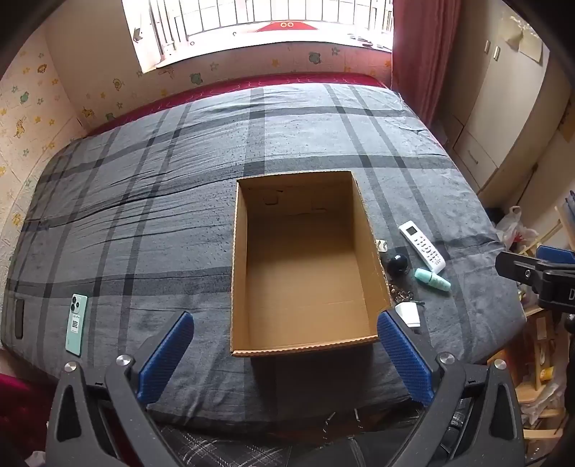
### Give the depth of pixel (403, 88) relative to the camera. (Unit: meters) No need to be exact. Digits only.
0.90

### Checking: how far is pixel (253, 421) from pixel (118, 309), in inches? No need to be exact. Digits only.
15

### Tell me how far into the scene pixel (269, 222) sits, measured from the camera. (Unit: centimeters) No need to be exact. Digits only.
48

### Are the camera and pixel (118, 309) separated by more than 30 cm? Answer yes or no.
yes

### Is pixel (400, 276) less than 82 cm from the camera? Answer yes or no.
yes

